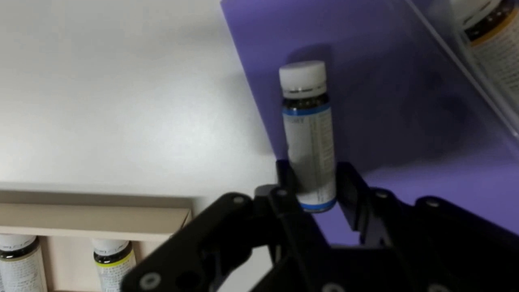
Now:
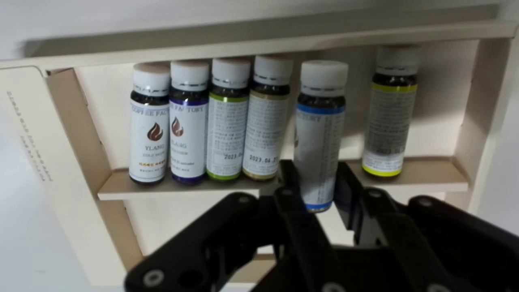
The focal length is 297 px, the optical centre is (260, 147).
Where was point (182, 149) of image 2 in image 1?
out of view
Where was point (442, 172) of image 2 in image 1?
out of view
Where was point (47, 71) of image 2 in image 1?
out of view
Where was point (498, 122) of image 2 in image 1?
out of view
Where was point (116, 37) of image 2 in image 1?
out of view
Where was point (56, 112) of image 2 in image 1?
out of view
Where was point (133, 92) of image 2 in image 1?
out of view
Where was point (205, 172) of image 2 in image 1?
out of view
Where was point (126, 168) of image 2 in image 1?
out of view
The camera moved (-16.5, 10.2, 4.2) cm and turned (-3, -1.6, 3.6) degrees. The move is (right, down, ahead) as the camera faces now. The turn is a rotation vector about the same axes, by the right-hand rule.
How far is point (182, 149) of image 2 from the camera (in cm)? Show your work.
Match in image 1: out of view, so can't triangulate
Estimated depth ≈ 18.4 cm
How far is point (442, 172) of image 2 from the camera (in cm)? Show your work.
Match in image 1: out of view, so can't triangulate
Estimated depth ≈ 19.0 cm
